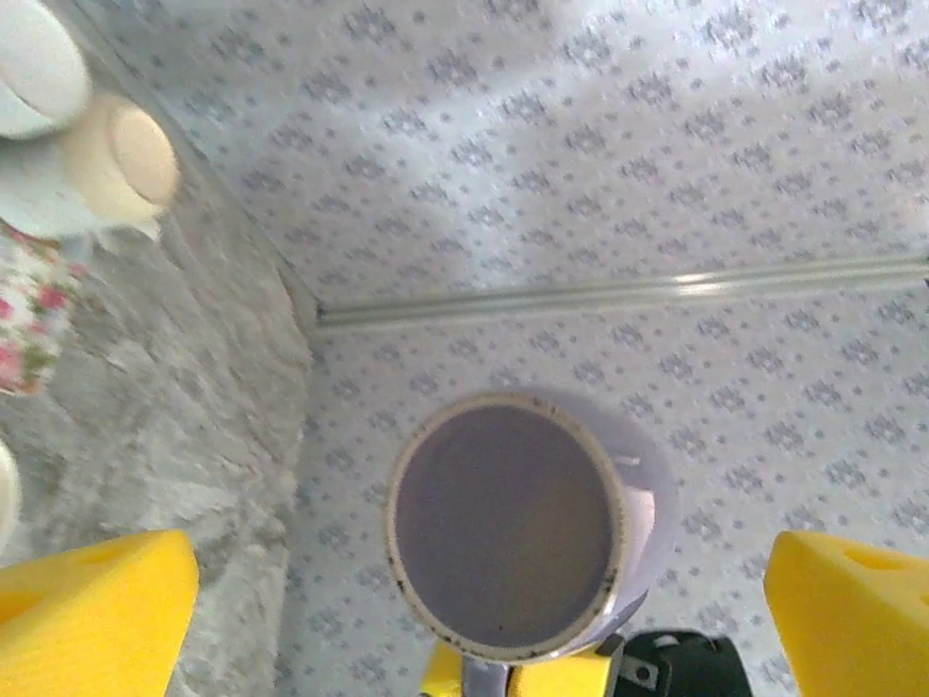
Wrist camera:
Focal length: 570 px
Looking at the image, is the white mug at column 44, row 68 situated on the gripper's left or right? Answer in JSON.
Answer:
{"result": "left"}
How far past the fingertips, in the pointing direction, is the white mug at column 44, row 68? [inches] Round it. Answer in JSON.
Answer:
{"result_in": 11}
